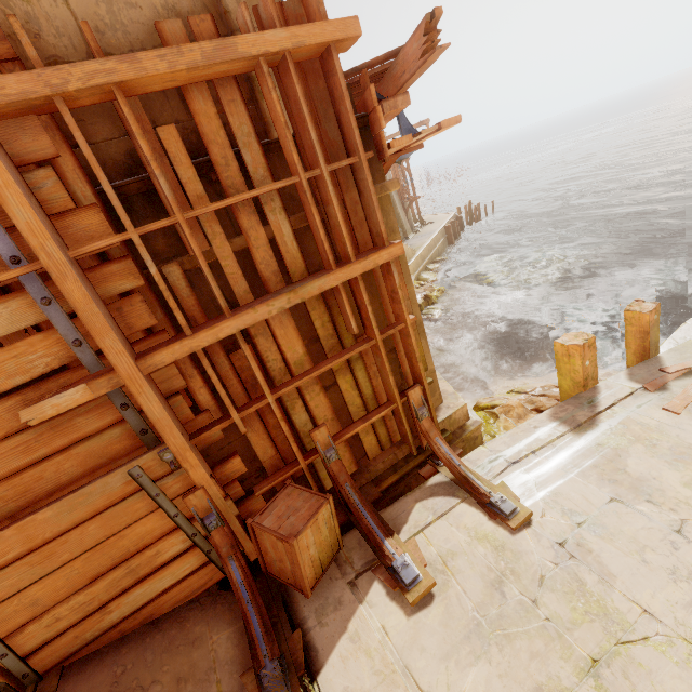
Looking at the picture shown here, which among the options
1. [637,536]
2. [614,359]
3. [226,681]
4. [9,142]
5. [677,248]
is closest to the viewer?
[9,142]

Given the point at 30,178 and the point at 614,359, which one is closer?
the point at 30,178

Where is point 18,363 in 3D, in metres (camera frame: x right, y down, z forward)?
(-2.41, 0.13, 2.55)

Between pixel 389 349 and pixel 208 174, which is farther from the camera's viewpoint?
pixel 389 349

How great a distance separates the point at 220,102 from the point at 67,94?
105cm

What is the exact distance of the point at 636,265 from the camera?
48.1 ft

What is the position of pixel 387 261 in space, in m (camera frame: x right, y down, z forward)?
(0.42, -0.87, 3.53)

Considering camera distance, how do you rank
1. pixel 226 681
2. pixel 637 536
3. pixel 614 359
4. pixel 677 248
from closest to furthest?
pixel 226 681
pixel 637 536
pixel 614 359
pixel 677 248

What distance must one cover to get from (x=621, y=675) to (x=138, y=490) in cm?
375

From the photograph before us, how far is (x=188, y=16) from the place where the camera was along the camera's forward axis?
2.60 meters

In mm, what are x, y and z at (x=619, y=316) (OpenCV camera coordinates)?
(9117, -993, 11555)

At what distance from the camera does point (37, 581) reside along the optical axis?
2686mm

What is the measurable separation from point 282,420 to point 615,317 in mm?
12720

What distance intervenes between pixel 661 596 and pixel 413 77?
4.91 meters

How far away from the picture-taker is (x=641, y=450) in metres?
4.11

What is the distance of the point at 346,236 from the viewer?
3.31m

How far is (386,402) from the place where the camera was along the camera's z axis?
4.20m

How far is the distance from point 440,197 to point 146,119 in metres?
70.5

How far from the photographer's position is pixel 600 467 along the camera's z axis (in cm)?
396

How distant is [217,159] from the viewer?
2889 millimetres

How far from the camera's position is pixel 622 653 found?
2404 millimetres

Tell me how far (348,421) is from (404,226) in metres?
22.4

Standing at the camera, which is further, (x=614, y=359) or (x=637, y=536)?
(x=614, y=359)
